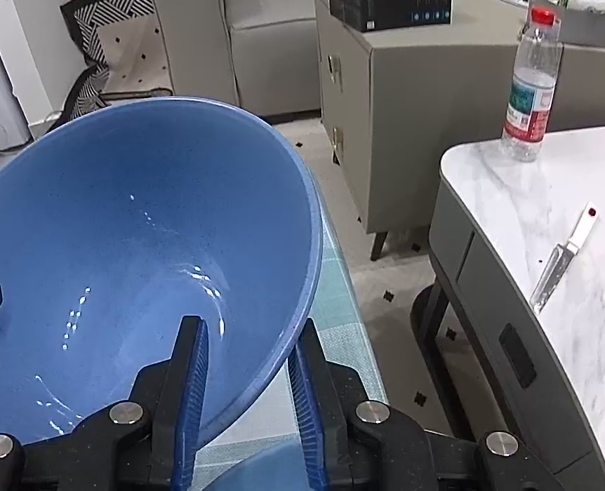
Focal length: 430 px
Q1. So is the point at (415, 16) further from the camera than 32 centimeters, would you say?
(A) No
(B) Yes
A1. (B) Yes

Q2. How far into the scene is the point at (436, 460), counting from the camera?
(A) 1.7 centimeters
(B) 3.5 centimeters
(C) 7.3 centimeters
A2. (C) 7.3 centimeters

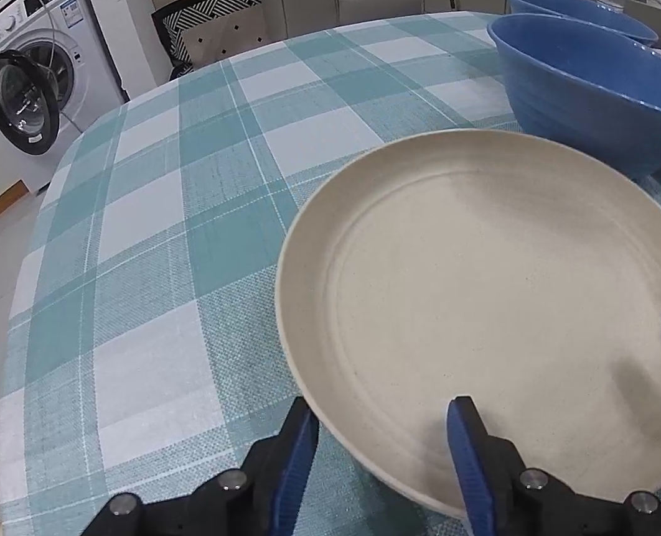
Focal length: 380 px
Q3. So is the point at (426, 414) further from the camera than 7.2 centimeters, would you say?
(A) No
(B) Yes
A3. (B) Yes

Q4. How far into the scene is the point at (255, 513), counting from the camera?
(A) 12.5 centimeters
(B) 6.8 centimeters
A4. (B) 6.8 centimeters

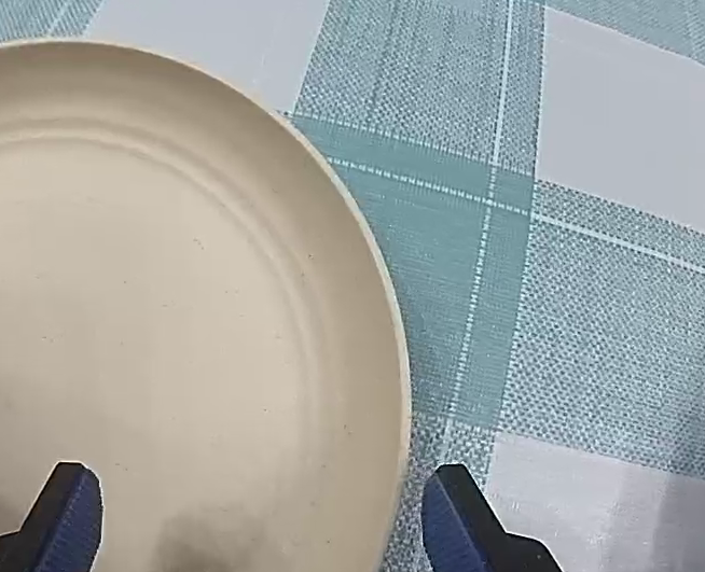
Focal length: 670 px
Q5. So is the point at (406, 24) further from the camera than 46 centimeters, would you say?
(A) Yes
(B) No
A5. (B) No

Q6. How far into the scene is the point at (132, 13), counting from the camera?
(A) 29.2 centimeters
(B) 20.1 centimeters
A6. (B) 20.1 centimeters

